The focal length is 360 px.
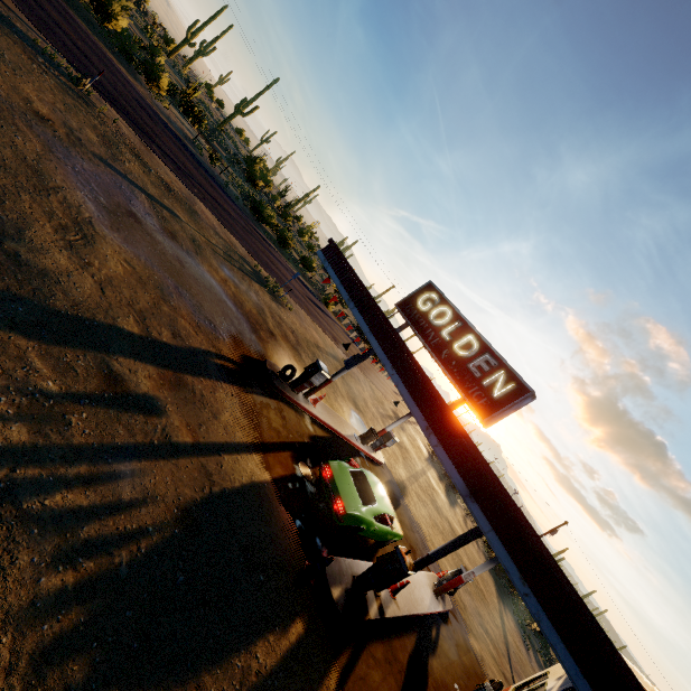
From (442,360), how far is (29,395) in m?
9.60

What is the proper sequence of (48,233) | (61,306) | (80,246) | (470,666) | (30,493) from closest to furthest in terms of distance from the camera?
(30,493) → (61,306) → (48,233) → (80,246) → (470,666)

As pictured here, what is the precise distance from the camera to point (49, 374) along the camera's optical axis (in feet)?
17.9

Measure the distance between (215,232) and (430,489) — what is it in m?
24.9

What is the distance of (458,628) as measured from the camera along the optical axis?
1563cm

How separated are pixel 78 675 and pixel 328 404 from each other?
14.8 metres

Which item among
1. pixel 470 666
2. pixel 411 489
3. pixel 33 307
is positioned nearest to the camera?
pixel 33 307

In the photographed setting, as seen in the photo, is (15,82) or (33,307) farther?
(15,82)

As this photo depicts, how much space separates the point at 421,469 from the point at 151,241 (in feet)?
90.2

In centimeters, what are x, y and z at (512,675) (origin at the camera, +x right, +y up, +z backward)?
(878, -1740, -1884)

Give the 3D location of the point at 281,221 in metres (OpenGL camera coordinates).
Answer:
(-9.04, 17.53, -50.60)

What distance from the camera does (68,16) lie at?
17581 mm

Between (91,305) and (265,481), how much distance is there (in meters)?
5.55

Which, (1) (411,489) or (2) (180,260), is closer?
(2) (180,260)

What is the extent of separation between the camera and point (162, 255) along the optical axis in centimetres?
1140

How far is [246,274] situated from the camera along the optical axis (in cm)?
1841

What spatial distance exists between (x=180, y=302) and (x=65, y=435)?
6122 mm

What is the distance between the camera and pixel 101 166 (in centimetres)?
1125

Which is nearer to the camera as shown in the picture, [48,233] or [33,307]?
[33,307]

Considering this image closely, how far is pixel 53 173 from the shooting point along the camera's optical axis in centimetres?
875

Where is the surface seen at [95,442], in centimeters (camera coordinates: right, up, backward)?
(-386, -151, -548)

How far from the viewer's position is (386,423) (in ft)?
96.4

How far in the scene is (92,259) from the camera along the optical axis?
26.5 ft
